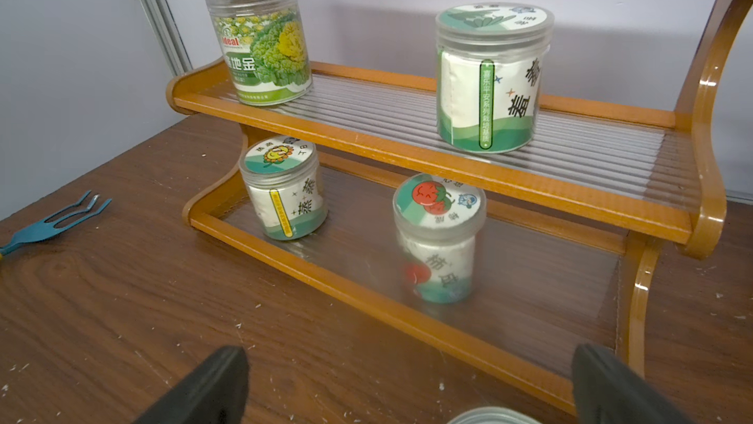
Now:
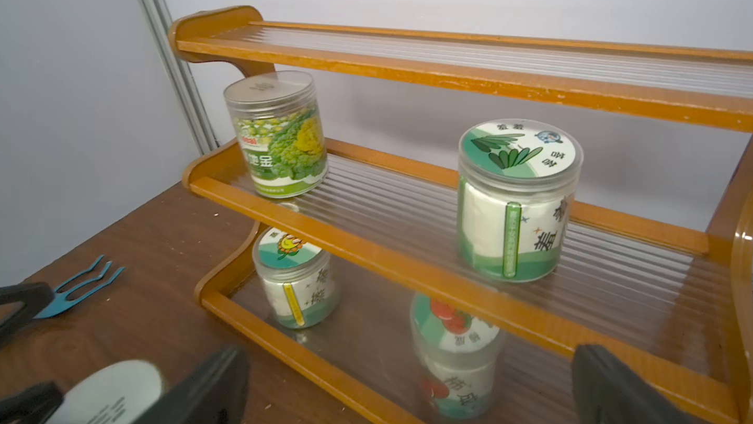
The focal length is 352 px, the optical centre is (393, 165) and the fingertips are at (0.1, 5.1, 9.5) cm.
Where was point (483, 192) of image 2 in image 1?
[458, 54]
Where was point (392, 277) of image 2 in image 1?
[373, 154]
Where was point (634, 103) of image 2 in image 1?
out of view
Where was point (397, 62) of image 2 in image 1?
out of view
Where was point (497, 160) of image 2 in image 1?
[471, 24]
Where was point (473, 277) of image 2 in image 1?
[451, 150]
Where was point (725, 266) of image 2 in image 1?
[688, 123]
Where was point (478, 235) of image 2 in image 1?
[455, 105]
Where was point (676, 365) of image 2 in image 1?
[638, 199]
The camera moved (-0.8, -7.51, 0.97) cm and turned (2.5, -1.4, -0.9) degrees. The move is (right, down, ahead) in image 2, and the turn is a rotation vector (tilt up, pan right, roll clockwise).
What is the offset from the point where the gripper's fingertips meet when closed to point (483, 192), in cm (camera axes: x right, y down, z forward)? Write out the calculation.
Same point in image 1: (458, 54)
Lens distortion: small, but non-square pixels can throw off triangulation
Depth by eye ≈ 23.1 cm
Right of the camera ≈ 5.9 cm
Down from the camera ≈ 1.6 cm
From the fingertips = (right, down, depth) - fingertips = (5.9, 1.6, 23.1) - (0.1, 5.1, 9.5) = (5.8, -3.5, 13.6) cm
Between the fingers? no
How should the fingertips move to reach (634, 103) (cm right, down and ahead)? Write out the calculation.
Same point in image 1: out of view, so can't triangulate
Depth by eye ≈ 16.9 cm
Right of the camera ≈ 11.5 cm
Down from the camera ≈ -2.8 cm
From the fingertips = (right, down, depth) - fingertips = (11.5, -2.8, 16.9) - (0.1, 5.1, 9.5) = (11.4, -7.9, 7.4) cm
Between the fingers? no
